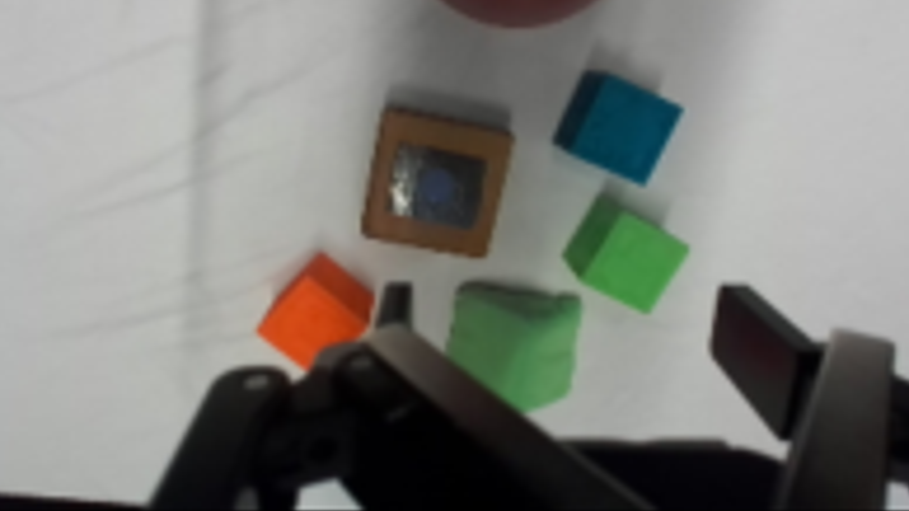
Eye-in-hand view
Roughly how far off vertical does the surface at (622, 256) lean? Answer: Approx. 89 deg
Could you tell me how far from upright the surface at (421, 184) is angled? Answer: Approx. 90 deg
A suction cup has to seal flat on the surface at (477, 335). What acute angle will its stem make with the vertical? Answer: Approx. 30 deg
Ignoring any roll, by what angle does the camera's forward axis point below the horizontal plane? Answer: Approx. 72 deg
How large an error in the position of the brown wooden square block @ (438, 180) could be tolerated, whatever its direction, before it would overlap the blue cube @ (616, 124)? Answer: Approx. 1.3 inches
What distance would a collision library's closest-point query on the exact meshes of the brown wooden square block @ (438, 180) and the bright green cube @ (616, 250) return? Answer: Approx. 2.4 inches
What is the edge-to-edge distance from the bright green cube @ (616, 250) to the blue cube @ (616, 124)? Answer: Approx. 0.7 inches
